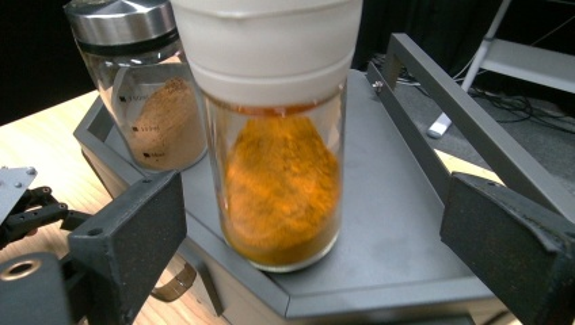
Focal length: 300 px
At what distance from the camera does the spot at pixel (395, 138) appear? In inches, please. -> about 10.9 inches
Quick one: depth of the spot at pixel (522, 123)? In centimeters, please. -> about 178.3 centimeters
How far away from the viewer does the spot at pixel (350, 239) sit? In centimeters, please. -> about 19.4 centimeters
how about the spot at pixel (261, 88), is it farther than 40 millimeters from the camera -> yep
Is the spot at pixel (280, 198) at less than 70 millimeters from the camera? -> nope
